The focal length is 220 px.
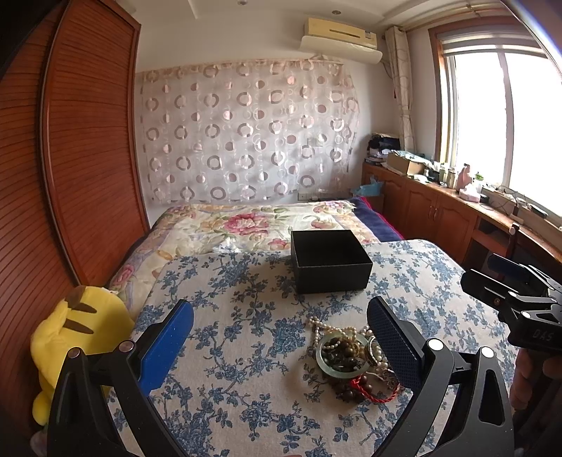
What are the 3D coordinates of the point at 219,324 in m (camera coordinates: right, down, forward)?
(-0.092, 0.128, 0.296)

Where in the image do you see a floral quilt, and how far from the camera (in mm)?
(246, 225), 1290 mm

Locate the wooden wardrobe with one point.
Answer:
(70, 158)

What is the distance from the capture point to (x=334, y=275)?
33.8 cm

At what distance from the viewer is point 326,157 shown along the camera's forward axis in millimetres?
2133

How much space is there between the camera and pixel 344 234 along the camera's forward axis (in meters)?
0.441

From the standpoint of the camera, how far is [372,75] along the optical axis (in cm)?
175.2

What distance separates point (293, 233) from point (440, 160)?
198.7 centimetres

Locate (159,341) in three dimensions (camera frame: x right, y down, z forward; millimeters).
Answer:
(-50, 42, 72)

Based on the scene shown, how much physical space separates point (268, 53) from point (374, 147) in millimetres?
1507

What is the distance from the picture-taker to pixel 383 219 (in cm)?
134.5

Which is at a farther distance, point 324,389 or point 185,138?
point 185,138

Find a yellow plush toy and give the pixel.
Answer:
(74,334)

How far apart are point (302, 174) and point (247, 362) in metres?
2.154

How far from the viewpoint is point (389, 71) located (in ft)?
5.570

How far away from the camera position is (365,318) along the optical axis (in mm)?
302

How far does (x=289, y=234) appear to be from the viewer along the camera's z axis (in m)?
1.199

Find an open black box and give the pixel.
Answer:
[330,260]

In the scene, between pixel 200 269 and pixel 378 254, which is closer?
pixel 200 269

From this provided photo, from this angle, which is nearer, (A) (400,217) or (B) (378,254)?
(B) (378,254)

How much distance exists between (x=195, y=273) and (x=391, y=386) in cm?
39.1
